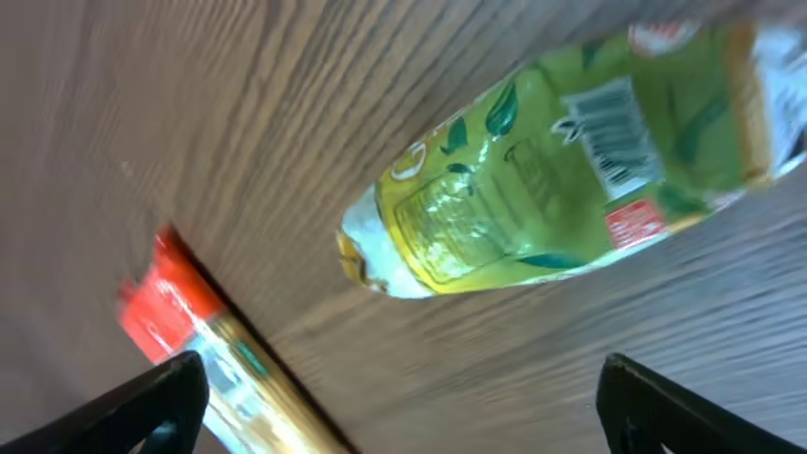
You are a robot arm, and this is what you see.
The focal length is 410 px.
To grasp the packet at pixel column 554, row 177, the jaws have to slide right.
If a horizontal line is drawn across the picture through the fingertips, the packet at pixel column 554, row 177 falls above it.
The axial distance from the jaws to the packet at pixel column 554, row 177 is 4 centimeters.
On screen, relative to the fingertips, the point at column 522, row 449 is lower.
